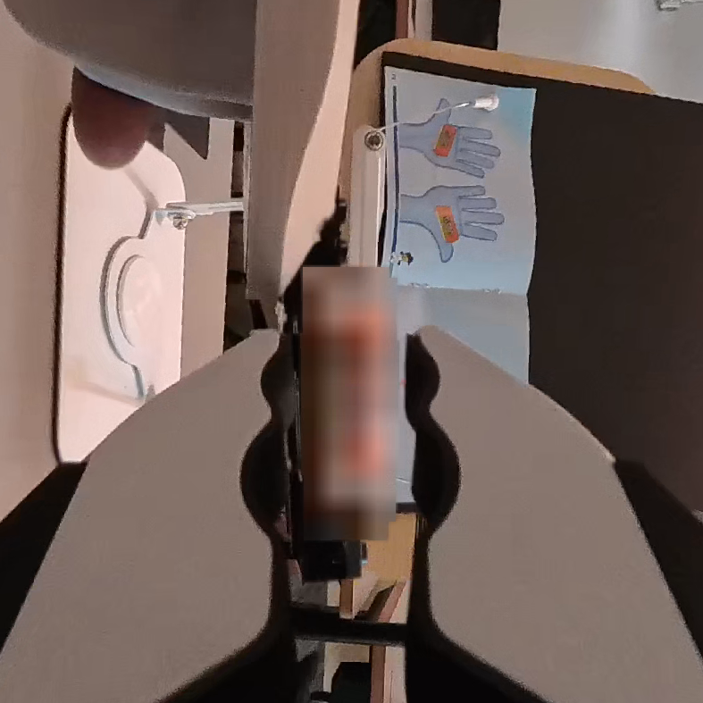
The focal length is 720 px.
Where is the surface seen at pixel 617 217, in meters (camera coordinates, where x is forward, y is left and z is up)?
(0.491, -0.179, 0.088)

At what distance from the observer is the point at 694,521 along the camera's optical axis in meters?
0.084

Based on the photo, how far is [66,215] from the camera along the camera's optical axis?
0.414 m

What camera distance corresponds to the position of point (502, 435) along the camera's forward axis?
0.099m

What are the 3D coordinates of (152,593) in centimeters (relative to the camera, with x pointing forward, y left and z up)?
(7.5, 2.1, -2.6)

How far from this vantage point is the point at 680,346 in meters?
0.499

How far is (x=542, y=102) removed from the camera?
482 millimetres

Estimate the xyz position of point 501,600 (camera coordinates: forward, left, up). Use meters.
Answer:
(0.074, -0.016, -0.026)

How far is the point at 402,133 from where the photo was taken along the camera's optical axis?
449 mm

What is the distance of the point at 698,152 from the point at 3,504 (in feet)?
1.626

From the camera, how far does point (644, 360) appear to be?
49.1 centimetres

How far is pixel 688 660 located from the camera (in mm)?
68

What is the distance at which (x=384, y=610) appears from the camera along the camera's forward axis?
6.100ft
